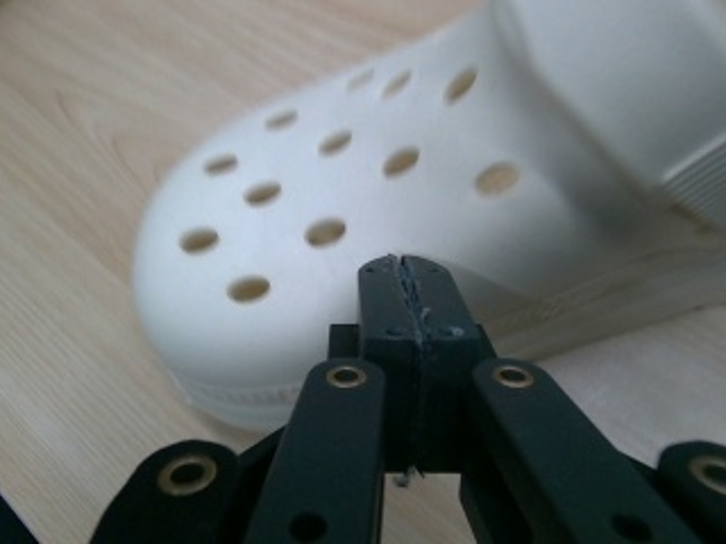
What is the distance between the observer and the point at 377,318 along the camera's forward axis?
0.274 ft

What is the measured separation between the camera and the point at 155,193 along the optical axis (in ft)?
0.629

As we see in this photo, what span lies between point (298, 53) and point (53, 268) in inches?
5.61

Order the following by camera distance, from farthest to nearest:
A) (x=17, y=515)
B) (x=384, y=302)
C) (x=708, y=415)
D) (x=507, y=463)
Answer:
(x=17, y=515), (x=708, y=415), (x=384, y=302), (x=507, y=463)

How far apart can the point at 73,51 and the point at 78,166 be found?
0.247 ft

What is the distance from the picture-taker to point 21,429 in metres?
0.178

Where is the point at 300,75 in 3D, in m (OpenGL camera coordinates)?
(-0.028, 0.089, -0.222)

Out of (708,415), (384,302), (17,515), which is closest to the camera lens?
(384,302)

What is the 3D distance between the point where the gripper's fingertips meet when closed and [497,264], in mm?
25

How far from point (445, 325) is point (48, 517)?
0.537ft

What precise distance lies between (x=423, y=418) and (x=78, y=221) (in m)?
0.191

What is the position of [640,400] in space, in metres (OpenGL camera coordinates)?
(0.086, -0.040, -0.153)

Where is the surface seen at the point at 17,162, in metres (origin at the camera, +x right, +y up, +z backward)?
(-0.162, 0.051, -0.228)

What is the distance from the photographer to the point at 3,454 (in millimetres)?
175

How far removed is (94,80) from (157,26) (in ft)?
0.140

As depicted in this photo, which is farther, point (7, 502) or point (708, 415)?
point (7, 502)

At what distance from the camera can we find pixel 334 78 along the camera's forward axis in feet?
0.658

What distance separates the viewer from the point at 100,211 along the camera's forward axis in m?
0.210

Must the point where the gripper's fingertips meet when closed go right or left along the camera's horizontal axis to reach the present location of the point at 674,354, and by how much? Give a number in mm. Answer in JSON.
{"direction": "right", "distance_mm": 91}

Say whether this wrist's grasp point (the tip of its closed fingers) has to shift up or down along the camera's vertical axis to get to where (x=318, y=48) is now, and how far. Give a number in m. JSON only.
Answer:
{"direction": "up", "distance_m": 0.110}

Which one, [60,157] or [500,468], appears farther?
[60,157]

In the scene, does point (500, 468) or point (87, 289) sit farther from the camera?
point (87, 289)

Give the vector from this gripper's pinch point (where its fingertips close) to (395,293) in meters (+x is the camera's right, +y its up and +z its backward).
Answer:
(-0.002, 0.002, 0.020)

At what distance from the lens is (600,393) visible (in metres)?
0.155

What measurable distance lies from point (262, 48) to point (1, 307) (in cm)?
16.0

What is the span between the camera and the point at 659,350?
158 mm

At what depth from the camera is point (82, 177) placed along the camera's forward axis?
218mm
